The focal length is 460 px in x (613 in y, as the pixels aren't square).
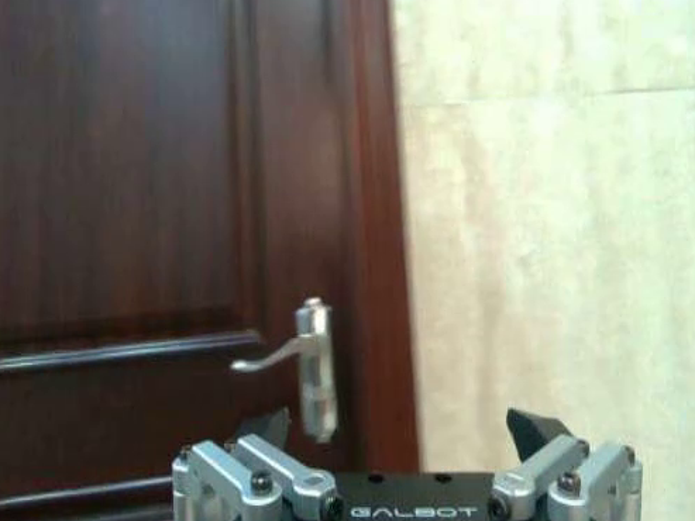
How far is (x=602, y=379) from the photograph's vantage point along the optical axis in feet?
1.706

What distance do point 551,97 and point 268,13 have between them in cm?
40.1

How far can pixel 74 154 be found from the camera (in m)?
0.665

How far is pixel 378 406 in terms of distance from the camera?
55.3 centimetres

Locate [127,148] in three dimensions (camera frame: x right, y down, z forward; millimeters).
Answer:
(-303, -117, 663)

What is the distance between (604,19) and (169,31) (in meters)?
0.588

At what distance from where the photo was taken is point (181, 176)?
0.656 m

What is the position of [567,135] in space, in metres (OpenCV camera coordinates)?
(0.272, -0.116, 0.550)

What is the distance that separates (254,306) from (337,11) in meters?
0.334

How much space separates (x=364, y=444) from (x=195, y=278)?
0.933 ft

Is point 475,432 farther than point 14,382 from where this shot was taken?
No

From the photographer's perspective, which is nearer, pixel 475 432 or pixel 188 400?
pixel 475 432

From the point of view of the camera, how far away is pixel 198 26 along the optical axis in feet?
2.218

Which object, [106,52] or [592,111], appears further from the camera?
[106,52]

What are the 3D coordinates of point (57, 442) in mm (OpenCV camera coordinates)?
(-381, 181, 629)

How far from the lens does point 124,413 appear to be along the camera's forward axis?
0.629 meters

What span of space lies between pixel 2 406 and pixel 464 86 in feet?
2.224

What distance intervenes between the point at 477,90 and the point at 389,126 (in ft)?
0.377

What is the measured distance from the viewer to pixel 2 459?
0.629 m

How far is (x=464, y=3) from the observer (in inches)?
22.49

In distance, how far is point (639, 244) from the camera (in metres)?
0.534
